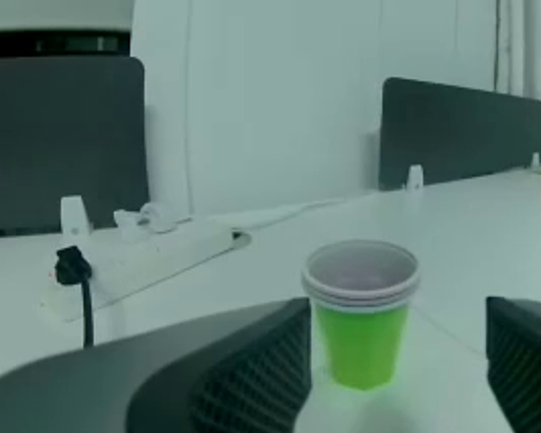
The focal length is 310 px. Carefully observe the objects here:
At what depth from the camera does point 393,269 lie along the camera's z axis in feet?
0.599

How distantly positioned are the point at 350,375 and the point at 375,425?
35 mm

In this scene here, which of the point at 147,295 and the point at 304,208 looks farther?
the point at 304,208

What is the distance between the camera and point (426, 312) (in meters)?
0.255

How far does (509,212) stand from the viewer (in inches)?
17.41

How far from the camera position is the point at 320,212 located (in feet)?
1.799

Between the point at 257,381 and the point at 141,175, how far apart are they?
0.471 m

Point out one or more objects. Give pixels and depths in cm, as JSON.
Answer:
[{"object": "cup", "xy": [361, 322], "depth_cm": 16.6}]

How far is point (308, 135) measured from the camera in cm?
64.9

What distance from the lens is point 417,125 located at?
597mm

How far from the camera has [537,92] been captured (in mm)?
771

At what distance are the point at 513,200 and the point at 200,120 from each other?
25.64 inches

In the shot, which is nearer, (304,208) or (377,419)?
(377,419)

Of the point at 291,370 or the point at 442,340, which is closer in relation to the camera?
the point at 291,370

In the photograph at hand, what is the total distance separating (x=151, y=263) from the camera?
359 millimetres

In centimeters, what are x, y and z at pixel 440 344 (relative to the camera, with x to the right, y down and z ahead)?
(12.1, 10.7, 21.2)

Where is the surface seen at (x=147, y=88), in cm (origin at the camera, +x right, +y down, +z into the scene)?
(-22.2, -20.5, 52.9)

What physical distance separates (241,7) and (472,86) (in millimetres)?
733
